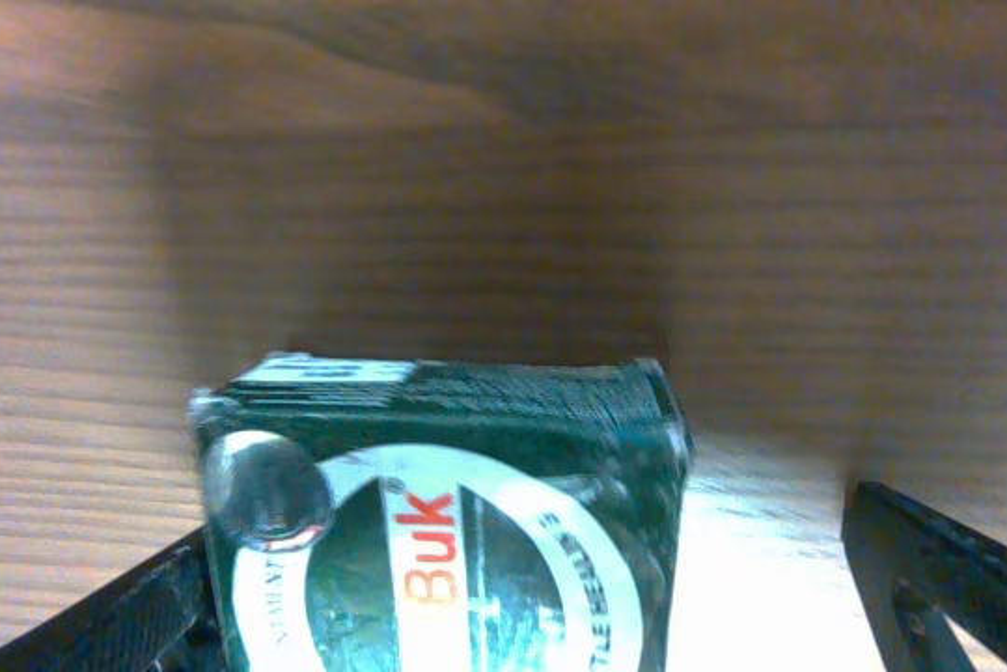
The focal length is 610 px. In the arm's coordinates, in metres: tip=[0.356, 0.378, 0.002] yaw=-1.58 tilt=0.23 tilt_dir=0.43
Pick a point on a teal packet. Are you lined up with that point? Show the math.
Teal packet: pixel (444, 497)
Where the gripper would land: (530, 556)
Gap right in the image ≈ -0.008 m
Gap up in the image ≈ 0.019 m
Image right, in the arm's axes = (cos(yaw), sin(yaw)) = (cos(-1.58), sin(-1.58)) = (-0.009, -1.000)
Image up, in the arm's axes = (-sin(yaw), cos(yaw)) = (1.000, -0.009)
Move = gap right × image right + gap up × image up = -0.008 × (-0.009, -1.000) + 0.019 × (1.000, -0.009) = (0.019, 0.008) m
New position = tip + move = (0.356, 0.378) + (0.019, 0.008) = (0.375, 0.386) m
Distance to move = √(0.019² + 0.008²) = 0.021 m
Lined up (within 0.02 m)? 0.021 ≥ 0.02, so no
